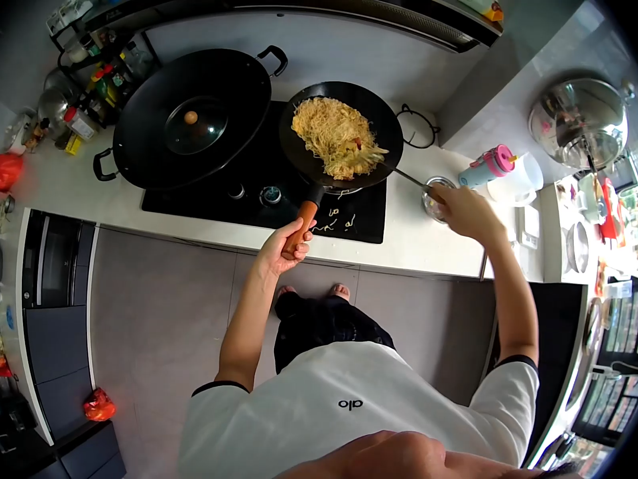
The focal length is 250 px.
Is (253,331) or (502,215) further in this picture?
(502,215)

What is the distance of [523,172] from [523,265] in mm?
580

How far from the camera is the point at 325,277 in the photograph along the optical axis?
1.417 metres

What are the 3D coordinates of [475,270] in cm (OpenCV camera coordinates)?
(53.4, 10.4, 71.0)

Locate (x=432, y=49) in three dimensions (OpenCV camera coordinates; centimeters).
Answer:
(45.3, -72.6, 65.4)

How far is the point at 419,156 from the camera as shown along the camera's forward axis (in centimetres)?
77.4

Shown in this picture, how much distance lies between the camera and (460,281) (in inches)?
55.45

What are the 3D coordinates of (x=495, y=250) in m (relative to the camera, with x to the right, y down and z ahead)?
(0.250, 0.015, 0.280)

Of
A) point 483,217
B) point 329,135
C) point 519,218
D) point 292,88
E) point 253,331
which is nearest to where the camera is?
point 483,217

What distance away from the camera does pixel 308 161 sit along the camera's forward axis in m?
0.593

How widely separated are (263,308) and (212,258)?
2.613ft

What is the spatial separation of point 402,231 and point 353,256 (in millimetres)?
174

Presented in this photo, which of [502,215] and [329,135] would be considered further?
[502,215]

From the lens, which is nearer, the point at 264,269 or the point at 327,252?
the point at 264,269

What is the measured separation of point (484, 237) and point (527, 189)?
563mm

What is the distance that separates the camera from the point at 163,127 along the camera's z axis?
1.796ft

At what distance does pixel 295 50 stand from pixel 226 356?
0.873 meters

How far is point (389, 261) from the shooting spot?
0.676m

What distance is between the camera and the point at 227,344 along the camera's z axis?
39.1cm

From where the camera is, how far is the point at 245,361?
1.281 feet

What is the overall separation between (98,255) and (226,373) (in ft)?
5.174

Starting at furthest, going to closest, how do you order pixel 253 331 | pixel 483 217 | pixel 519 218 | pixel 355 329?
pixel 519 218
pixel 355 329
pixel 253 331
pixel 483 217

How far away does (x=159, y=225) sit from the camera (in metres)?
0.643
